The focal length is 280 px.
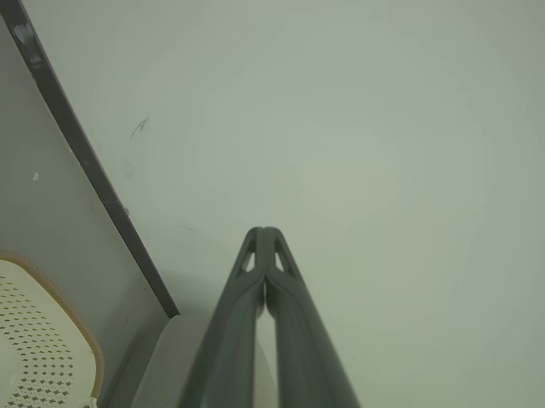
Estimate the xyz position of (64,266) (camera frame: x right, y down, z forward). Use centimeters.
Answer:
(-40.7, 12.2, 52.9)

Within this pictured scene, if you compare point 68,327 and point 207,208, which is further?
point 207,208

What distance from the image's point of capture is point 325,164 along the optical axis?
55.1 cm

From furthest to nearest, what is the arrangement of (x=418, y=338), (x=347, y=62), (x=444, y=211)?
(x=418, y=338) > (x=444, y=211) > (x=347, y=62)

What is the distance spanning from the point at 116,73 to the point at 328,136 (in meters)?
0.41

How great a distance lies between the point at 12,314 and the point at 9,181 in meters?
0.22

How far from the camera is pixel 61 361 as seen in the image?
404mm

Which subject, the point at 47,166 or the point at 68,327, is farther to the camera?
the point at 47,166

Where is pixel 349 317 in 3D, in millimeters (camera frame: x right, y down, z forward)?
(218, 323, 795)

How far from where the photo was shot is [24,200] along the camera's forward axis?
1.515 feet

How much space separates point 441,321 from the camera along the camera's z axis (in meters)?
0.77

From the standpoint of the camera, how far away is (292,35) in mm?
435

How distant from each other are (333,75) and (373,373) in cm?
95.9

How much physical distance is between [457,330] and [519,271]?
0.807ft

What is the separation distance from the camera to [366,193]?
57.9 centimetres

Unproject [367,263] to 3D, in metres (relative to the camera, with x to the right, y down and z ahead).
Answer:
(0.228, 0.144, 0.680)

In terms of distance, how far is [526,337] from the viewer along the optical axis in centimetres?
76.7

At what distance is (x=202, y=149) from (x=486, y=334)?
0.91 meters

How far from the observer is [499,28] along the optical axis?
0.40m

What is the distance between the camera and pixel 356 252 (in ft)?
2.19

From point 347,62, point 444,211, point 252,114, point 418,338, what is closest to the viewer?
point 347,62

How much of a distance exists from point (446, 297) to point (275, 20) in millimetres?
744
